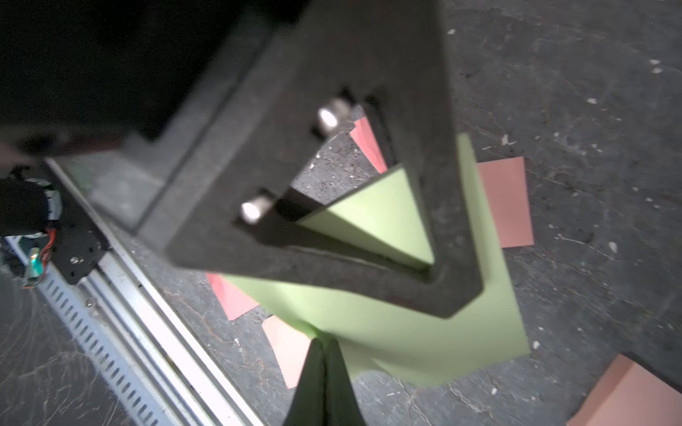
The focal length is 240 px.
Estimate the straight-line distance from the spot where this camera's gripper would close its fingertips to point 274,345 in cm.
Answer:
19.8

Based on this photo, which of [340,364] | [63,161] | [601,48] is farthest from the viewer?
[63,161]

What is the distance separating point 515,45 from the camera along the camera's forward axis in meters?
0.226

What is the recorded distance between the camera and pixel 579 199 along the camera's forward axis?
219 millimetres

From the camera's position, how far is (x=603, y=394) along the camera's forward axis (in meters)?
0.211

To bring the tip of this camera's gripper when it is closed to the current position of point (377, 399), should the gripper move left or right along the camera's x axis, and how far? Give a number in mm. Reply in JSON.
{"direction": "right", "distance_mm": 50}

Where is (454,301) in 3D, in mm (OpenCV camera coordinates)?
(35, 23, 67)

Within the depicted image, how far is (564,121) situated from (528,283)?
0.471ft

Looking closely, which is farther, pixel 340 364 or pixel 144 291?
pixel 144 291

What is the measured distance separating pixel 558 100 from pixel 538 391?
0.254 metres

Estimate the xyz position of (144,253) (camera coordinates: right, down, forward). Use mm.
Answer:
(-223, 45, 291)

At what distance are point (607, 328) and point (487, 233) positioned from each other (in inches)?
10.80

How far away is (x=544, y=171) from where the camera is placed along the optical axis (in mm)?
223

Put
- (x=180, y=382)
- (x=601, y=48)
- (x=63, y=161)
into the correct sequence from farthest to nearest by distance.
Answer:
(x=63, y=161) → (x=180, y=382) → (x=601, y=48)

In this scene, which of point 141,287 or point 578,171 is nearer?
point 578,171

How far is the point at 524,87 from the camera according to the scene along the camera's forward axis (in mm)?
225

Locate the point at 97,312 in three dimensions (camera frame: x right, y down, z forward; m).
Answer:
(-0.290, 0.116, 0.300)

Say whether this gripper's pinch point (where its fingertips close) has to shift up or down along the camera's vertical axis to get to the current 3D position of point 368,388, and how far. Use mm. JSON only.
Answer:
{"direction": "down", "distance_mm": 119}

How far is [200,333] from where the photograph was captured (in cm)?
28.0

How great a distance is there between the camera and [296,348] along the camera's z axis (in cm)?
26.0

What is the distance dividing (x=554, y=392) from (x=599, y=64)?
0.927 feet

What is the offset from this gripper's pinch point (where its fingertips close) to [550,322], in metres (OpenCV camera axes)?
(0.207, 0.044, 0.127)

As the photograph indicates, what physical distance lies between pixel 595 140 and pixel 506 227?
0.104 metres

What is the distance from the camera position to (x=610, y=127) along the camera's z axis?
0.214 m

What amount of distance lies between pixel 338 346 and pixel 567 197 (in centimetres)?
26.1

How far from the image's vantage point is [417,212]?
2.40 inches
